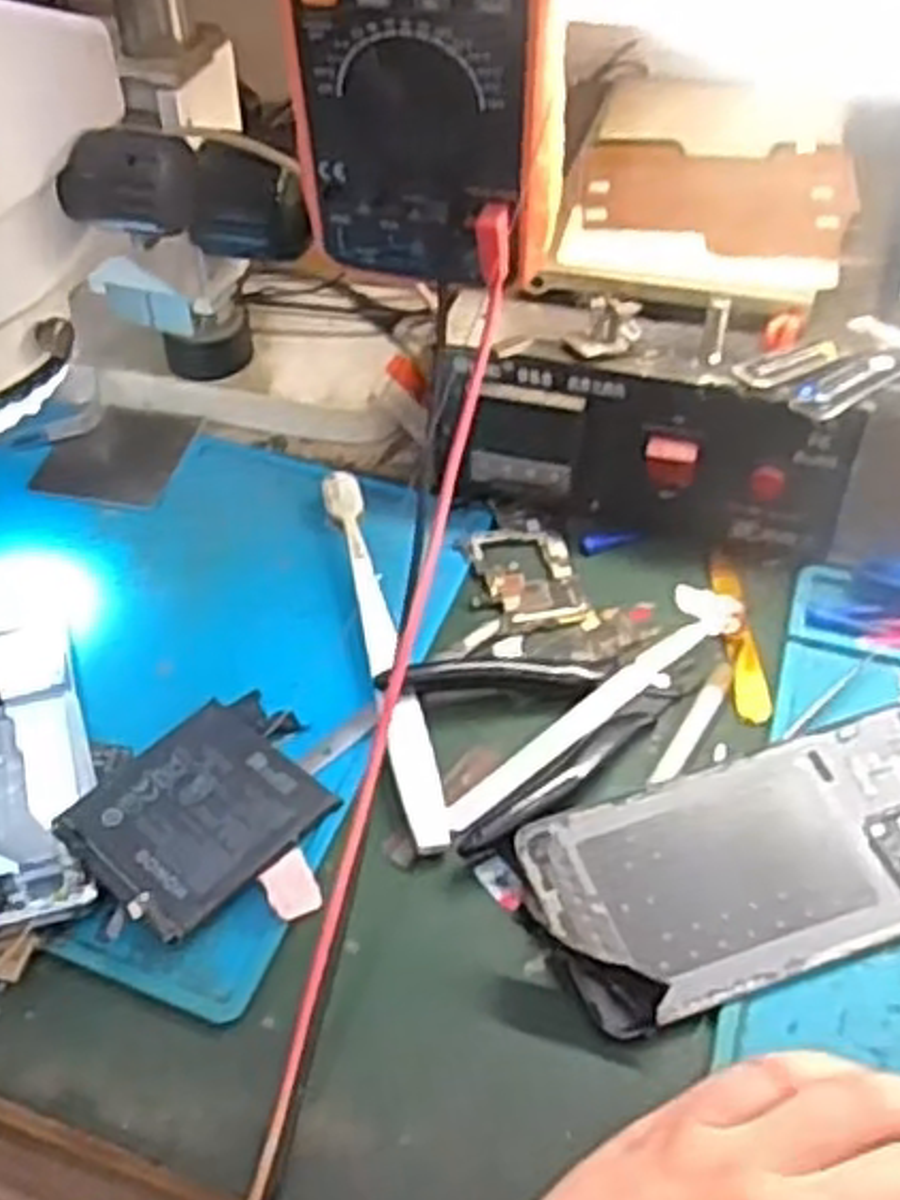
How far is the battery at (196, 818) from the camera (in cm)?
42.5
